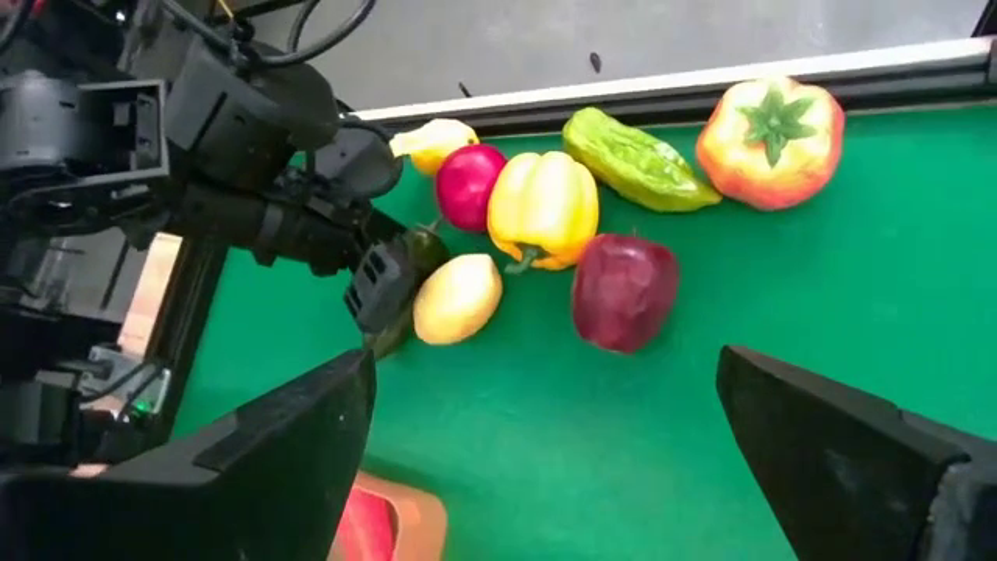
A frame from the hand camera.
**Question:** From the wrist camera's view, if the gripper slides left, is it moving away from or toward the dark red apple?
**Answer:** Away from.

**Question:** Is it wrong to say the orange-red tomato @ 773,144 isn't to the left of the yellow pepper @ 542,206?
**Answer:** No.

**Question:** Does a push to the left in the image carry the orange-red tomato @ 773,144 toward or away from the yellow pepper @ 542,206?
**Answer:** Toward.

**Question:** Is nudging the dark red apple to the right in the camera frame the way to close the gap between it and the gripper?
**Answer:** No.

